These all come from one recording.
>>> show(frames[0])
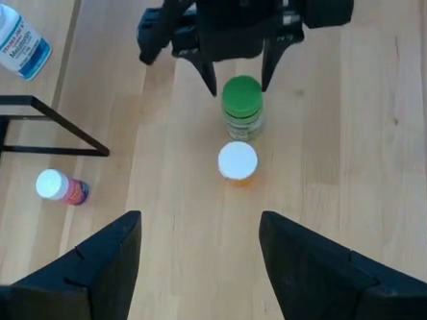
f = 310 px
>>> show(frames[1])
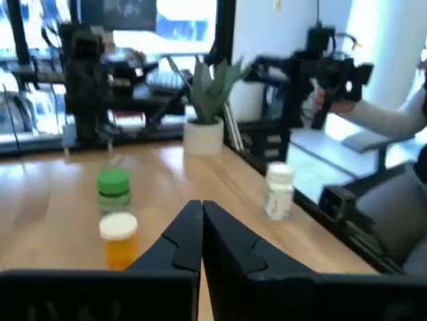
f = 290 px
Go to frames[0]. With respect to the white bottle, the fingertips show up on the right side of the frame.
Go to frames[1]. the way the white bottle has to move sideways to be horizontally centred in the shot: left.
